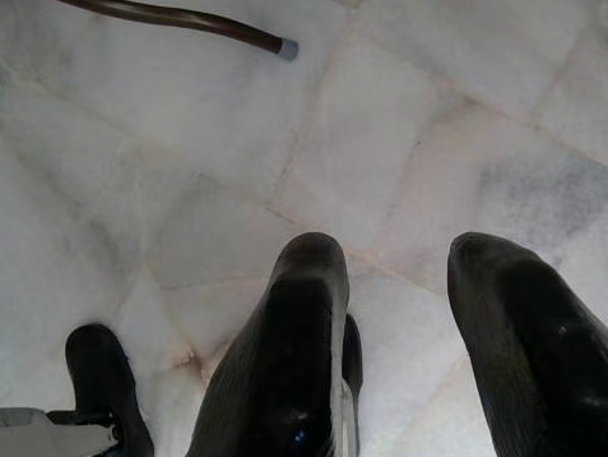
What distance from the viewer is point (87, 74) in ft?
2.331

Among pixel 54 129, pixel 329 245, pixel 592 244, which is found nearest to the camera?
pixel 329 245

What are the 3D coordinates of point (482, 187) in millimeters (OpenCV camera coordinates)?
(224, -52, 629)

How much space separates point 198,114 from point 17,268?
309 mm

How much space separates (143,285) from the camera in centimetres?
67.3

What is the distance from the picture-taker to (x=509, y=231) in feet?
2.035

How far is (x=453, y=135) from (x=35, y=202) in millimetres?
554

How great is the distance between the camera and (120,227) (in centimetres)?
68.4

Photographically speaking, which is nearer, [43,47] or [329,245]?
[329,245]

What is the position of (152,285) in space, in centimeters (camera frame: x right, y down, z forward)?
(-19.2, 7.2, 67.1)

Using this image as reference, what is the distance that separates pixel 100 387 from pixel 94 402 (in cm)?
1.7

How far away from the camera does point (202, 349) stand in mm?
656

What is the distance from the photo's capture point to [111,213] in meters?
0.688

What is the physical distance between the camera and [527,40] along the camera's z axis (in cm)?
63.9

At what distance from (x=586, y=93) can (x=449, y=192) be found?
0.717 ft

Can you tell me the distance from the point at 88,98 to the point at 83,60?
0.055m

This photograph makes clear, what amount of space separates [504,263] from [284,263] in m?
0.036

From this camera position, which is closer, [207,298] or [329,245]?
[329,245]

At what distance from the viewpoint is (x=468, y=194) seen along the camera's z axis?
631 millimetres

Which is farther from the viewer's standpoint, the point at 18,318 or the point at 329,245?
the point at 18,318

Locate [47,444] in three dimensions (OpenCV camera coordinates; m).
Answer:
(-0.218, 0.185, 0.459)

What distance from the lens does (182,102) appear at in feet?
2.263

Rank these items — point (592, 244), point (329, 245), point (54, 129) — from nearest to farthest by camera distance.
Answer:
1. point (329, 245)
2. point (592, 244)
3. point (54, 129)
